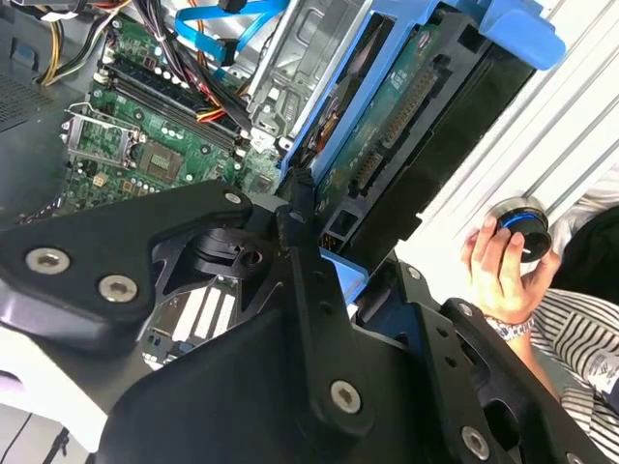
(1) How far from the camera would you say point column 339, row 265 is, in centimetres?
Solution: 12.1 cm
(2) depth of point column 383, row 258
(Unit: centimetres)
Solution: 12.6 cm
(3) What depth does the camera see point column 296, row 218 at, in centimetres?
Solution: 12.1 cm
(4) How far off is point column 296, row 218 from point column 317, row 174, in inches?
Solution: 1.2 in
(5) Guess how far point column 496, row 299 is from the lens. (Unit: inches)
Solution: 17.7 in
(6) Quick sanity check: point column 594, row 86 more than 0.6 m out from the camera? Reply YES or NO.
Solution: NO
